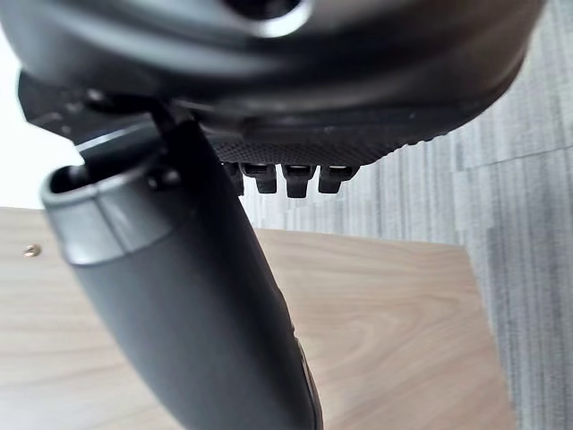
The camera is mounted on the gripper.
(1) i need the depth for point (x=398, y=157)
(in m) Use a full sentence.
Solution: In this image, the depth of point (x=398, y=157) is roughly 0.738 m.
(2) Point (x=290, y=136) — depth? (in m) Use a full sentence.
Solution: Relative to the camera, point (x=290, y=136) sits at a depth of 0.061 m.
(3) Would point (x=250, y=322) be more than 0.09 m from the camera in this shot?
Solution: no
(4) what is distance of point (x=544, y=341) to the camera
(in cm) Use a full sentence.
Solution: Relative to the camera, point (x=544, y=341) sits at a depth of 48.4 cm.
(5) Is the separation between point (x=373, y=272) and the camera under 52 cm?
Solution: yes
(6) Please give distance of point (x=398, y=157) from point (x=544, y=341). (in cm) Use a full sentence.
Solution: From point (x=398, y=157) to point (x=544, y=341) it is 49.6 cm.
